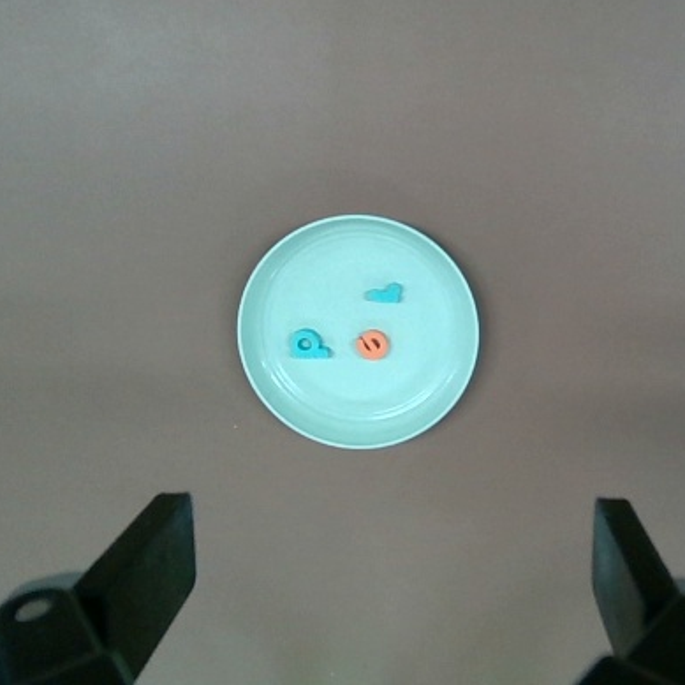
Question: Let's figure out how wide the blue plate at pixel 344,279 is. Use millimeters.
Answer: Something like 198 mm.

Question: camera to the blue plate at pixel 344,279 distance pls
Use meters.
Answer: About 0.570 m from the camera.

